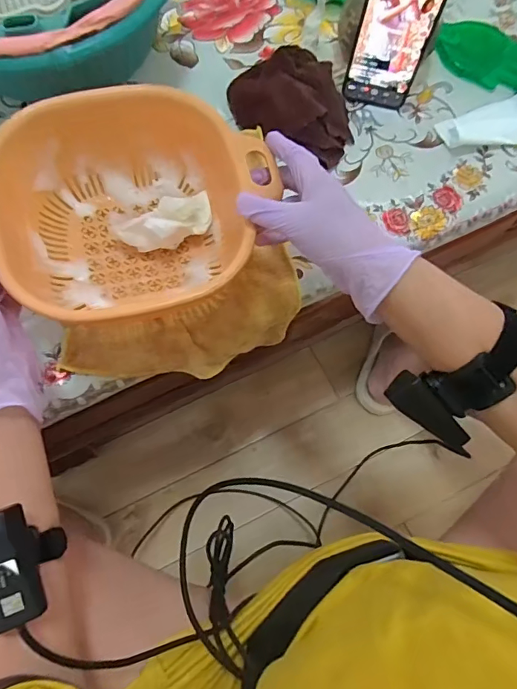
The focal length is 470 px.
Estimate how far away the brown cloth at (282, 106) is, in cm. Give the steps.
Opposite edges: (229, 83), (353, 142)
Actual size: about 15.7 cm
Size in pixels = sqrt((353 - 229)^2 + (142 - 83)^2) = 137 px
Depth = focal length * actual size / size in pixels = 470 * 15.7 / 137 = 53.9 cm
